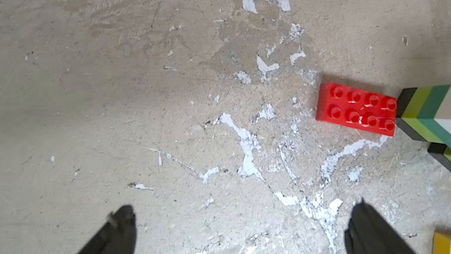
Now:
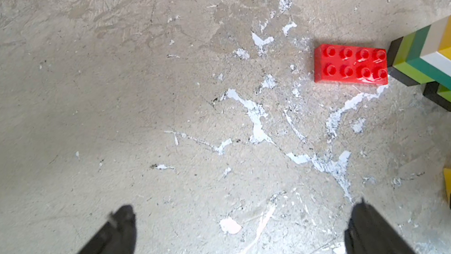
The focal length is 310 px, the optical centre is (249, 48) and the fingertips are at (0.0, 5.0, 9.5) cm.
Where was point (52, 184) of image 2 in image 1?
[21, 187]
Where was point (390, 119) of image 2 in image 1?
[389, 172]
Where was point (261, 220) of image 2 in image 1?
out of view
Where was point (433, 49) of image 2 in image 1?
out of view
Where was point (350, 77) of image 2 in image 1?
[355, 123]
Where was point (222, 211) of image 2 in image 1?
[198, 244]
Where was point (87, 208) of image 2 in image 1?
[54, 219]
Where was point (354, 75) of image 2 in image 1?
[360, 121]
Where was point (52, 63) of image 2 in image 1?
[39, 55]
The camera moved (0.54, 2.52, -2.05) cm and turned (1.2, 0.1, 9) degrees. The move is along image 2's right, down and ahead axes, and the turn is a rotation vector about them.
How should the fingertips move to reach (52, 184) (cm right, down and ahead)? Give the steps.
Match in image 1: (21, 187)
Lens distortion: small
Corrected for the turn = (21, 187) rotated by (-1.2, -0.1, -9) degrees = (43, 230)
Shift in y = 230 - 184 = 46 px
Pixels from centre = 230 - 48 = 182 px
Depth = (focal length × move down - pixels from centre × move ahead) / shift = (310 × 2.52 - 182 × (-2.05)) / 46 = (781.2 - (-373.1)) / 46 = 1154.3 / 46 = 25.1 cm
Right of the camera ≈ -16.0 cm
Down from the camera ≈ 10.3 cm
Offset = (right, down, depth) - fingertips = (-16.0, 10.3, 25.1) - (0.0, 5.0, 9.5) = (-16.0, 5.3, 15.6) cm
If I closed now, would that point be between the fingertips? no
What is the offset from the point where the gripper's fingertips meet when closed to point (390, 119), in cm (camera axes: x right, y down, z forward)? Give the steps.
Match in image 1: (389, 172)
Lens distortion: small, but non-square pixels can throw off triangulation
Depth ≈ 29.6 cm
Right of the camera ≈ 13.5 cm
Down from the camera ≈ 6.4 cm
Offset = (right, down, depth) - fingertips = (13.5, 6.4, 29.6) - (0.0, 5.0, 9.5) = (13.5, 1.4, 20.1) cm
If I closed now, would that point be between the fingertips? no
